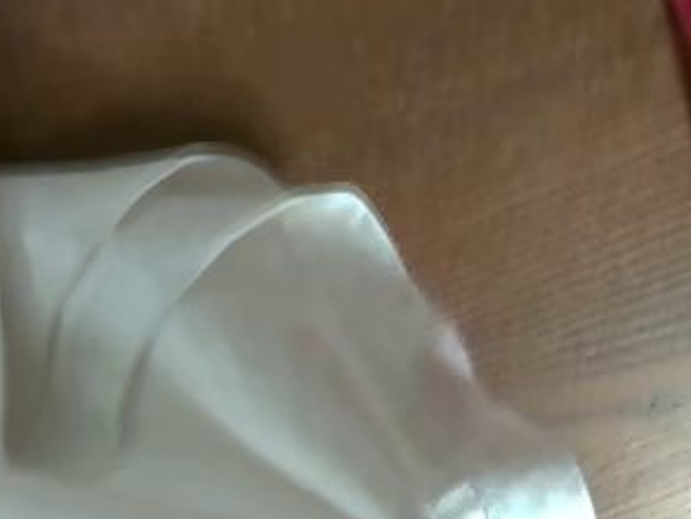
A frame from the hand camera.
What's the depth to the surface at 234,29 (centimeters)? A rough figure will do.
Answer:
19 centimeters
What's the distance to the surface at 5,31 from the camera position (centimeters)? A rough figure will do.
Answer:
19 centimeters
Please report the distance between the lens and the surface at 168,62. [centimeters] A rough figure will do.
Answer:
19 centimeters
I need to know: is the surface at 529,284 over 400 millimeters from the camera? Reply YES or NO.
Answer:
NO
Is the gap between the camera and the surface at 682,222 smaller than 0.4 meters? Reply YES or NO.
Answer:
YES
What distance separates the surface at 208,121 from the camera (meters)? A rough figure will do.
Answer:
0.19 meters
